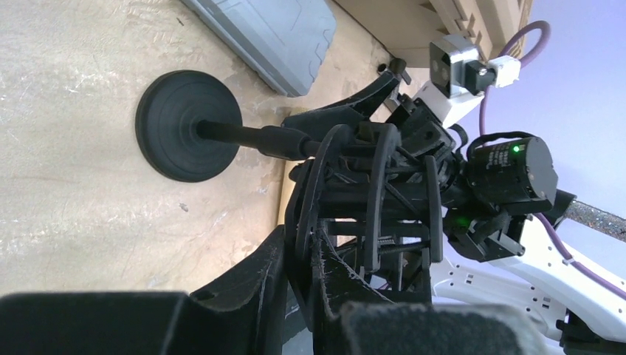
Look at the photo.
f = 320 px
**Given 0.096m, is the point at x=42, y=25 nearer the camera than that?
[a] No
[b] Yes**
a

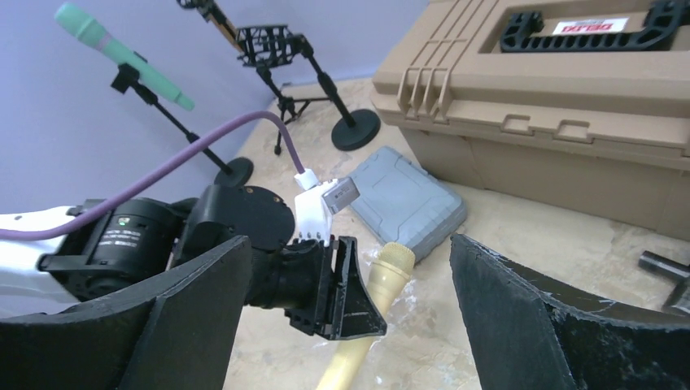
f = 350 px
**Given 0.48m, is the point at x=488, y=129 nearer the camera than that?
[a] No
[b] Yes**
b

